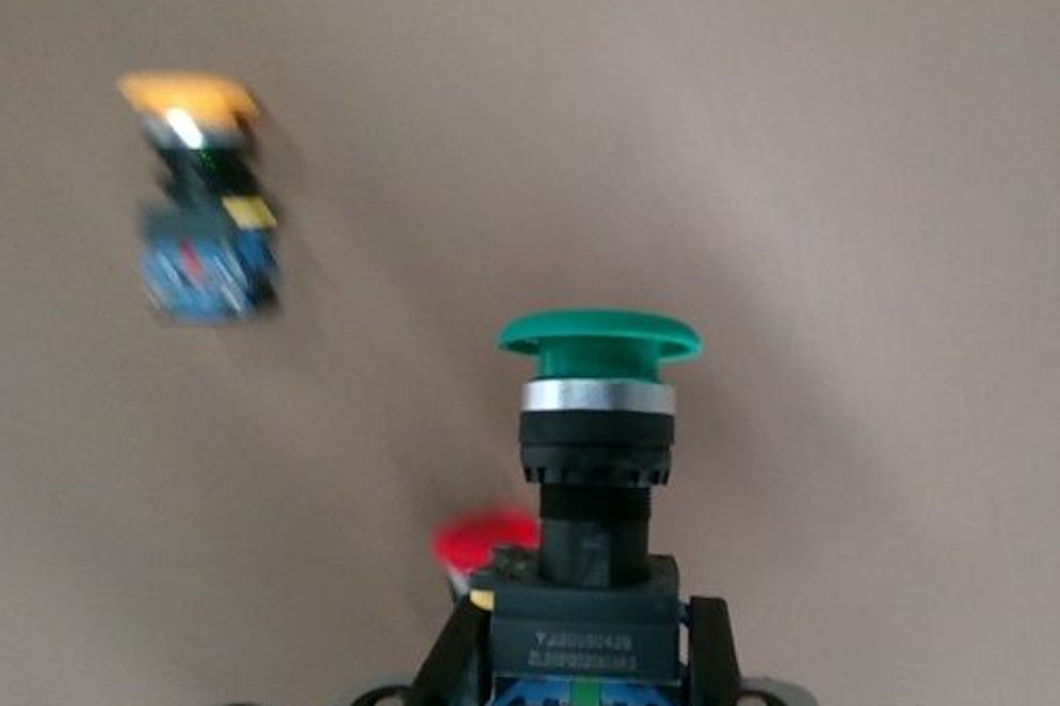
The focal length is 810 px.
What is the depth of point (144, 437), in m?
0.316
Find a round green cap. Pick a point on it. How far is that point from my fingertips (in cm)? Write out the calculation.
Where the fingertips would meet: pixel (596, 646), depth: about 16.4 cm
Round green cap: pixel (572, 341), depth: about 14.8 cm
Ahead = object depth - fingertip depth = 14.8 - 16.4 = -1.6 cm
Right of the fingertips: about -0.3 cm
Down from the fingertips: about -6.2 cm
Total distance = sqrt(ahead^2 + right^2 + down^2) = sqrt((-1.6)^2 + (-0.3)^2 + (-6.2)^2) = 6.4 cm
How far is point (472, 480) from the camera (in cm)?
31.2
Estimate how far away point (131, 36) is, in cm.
29.4
